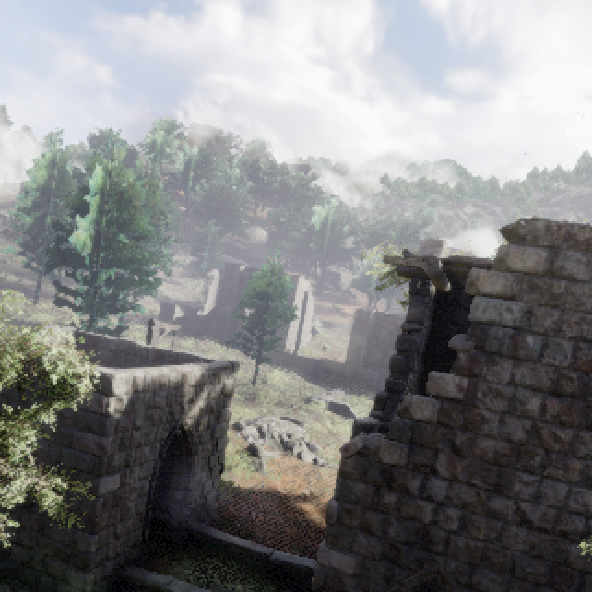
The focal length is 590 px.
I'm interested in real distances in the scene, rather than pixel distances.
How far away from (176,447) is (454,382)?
8.34 metres

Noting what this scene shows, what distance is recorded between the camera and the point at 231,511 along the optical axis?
17.6 m

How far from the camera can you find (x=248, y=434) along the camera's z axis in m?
25.5

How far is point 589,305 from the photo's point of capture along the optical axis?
8.76 meters

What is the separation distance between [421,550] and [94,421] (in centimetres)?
668

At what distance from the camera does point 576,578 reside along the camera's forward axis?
8.41 metres

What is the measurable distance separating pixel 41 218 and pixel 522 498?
42.3 meters

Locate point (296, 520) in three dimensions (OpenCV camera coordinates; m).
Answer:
(0.01, 7.55, 18.70)

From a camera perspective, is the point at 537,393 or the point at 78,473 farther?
the point at 78,473

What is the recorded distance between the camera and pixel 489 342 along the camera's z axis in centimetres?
906

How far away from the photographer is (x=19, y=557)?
11791mm

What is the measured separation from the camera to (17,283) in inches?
1928

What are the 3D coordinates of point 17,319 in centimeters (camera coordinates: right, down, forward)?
(-1816, 176, 3831)

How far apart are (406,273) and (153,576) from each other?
28.2 feet

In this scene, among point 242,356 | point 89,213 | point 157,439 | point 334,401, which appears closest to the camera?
point 157,439

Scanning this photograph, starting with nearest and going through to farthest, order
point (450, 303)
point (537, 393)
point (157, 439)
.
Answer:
point (537, 393), point (157, 439), point (450, 303)

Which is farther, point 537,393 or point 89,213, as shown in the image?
point 89,213

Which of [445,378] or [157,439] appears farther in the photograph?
[157,439]

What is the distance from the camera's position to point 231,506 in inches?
712

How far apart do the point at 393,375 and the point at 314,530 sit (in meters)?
8.32

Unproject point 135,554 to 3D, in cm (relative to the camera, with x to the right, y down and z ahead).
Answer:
(-377, 606, 1285)

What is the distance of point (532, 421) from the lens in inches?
348

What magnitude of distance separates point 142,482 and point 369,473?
19.3 ft
